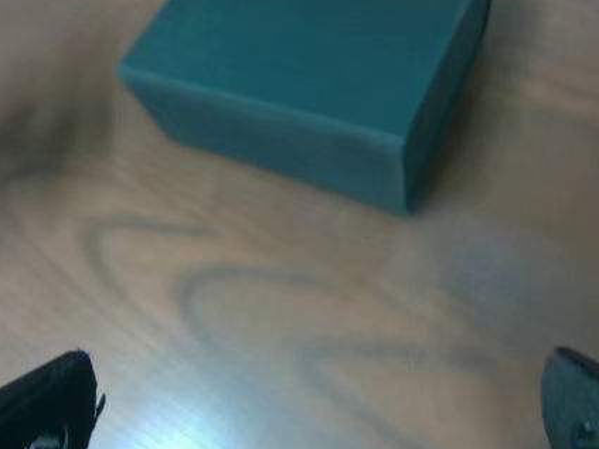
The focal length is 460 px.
Operator: How far does pixel (530, 249) lie from the point of view of this shot? Reply in plain English.
Robot: The depth of pixel (530, 249) is 28.1 cm.
Operator: distance from camera to pixel (339, 354)? Reply in plain English.
Robot: The range from the camera to pixel (339, 354) is 28.0 cm.
Operator: From this vantage point, how far off is pixel (293, 401)? Reply in plain English.
Robot: The distance from the camera to pixel (293, 401) is 27.4 cm.
Operator: Is the distance from the camera to pixel (181, 30) greater than the distance to pixel (71, 118)? Answer yes or no.
Robot: no
Operator: distance from camera to pixel (41, 439)? Reply in plain English.
Robot: Pixel (41, 439) lies at roughly 8.5 cm from the camera.
